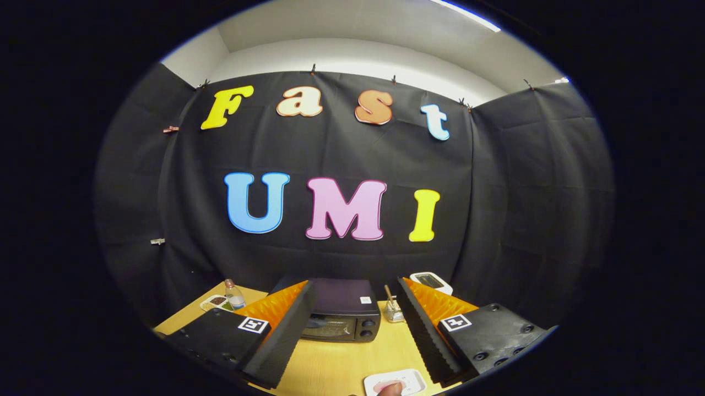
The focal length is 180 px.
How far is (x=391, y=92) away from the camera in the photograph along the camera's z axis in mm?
792

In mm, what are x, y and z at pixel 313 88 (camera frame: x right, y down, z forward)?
(-230, -676, 727)

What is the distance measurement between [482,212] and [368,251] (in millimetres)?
712

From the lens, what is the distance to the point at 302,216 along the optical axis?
723mm

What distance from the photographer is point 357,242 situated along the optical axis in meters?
0.759

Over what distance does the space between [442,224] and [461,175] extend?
0.332m

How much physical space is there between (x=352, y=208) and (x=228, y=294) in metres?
0.673

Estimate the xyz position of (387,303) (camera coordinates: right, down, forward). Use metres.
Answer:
(0.128, 0.508, 0.631)

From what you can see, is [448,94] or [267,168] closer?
[267,168]

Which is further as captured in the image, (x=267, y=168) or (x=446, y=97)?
(x=446, y=97)

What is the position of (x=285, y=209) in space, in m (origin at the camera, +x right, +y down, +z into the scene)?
(-0.309, 0.046, 0.713)

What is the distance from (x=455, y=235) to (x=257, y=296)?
1098mm

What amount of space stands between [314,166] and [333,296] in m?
0.593

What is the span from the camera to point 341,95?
2.456 feet

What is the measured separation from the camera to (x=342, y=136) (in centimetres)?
74.9

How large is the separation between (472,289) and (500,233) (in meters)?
0.441

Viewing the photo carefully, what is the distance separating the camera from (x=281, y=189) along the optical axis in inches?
27.99

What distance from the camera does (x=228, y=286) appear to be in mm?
447

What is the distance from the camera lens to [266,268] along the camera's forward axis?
2.266 ft

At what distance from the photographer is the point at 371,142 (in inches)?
30.37
